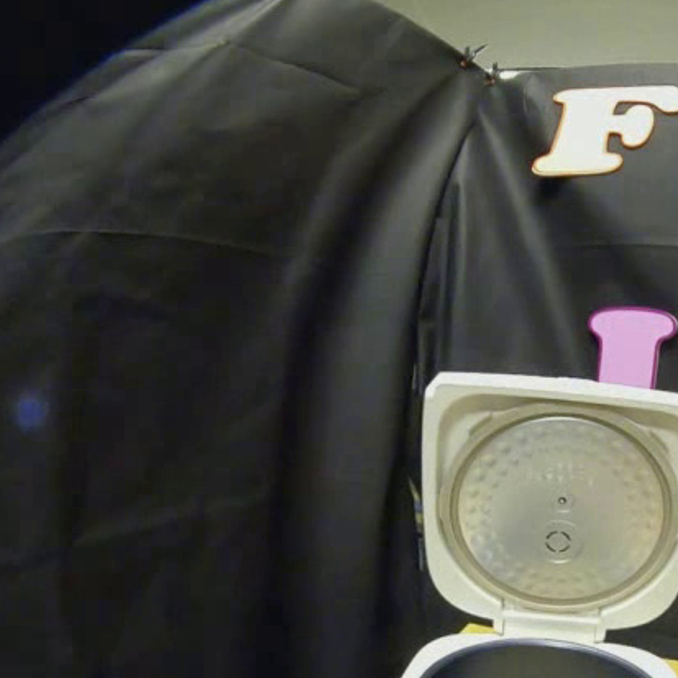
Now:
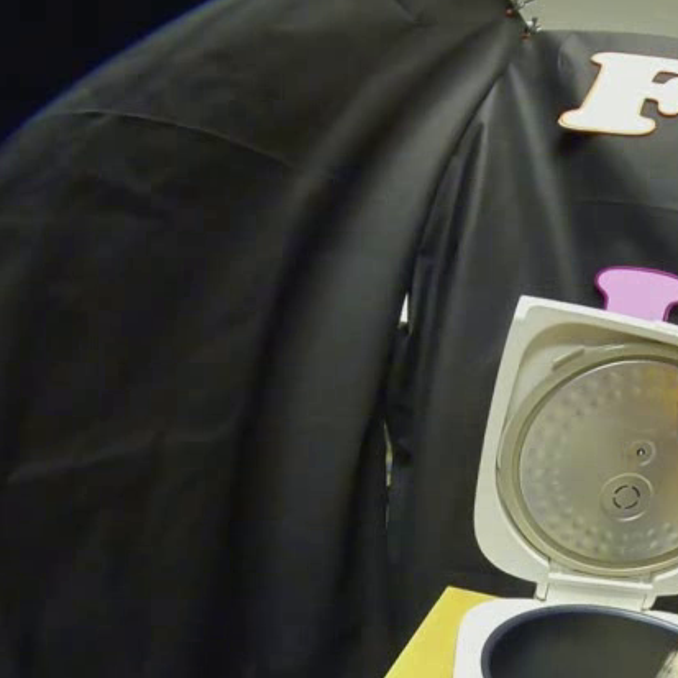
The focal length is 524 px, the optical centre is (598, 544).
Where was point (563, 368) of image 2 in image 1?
[478, 433]
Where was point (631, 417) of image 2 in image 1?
[547, 470]
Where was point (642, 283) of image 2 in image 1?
[631, 322]
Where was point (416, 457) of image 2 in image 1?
hidden
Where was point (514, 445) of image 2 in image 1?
[451, 503]
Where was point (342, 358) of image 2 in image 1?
[358, 422]
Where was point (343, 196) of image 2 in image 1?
[335, 277]
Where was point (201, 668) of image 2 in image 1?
out of view
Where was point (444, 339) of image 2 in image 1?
hidden
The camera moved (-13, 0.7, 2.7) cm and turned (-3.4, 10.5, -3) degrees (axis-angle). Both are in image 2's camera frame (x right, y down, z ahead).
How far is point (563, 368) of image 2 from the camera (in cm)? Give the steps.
In image 1: (478, 433)
Lens distortion: too large to triangulate
Depth by eye ≈ 32.3 cm
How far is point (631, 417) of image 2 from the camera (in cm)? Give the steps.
In image 1: (547, 470)
Lens distortion: too large to triangulate
Depth by eye ≈ 35.3 cm
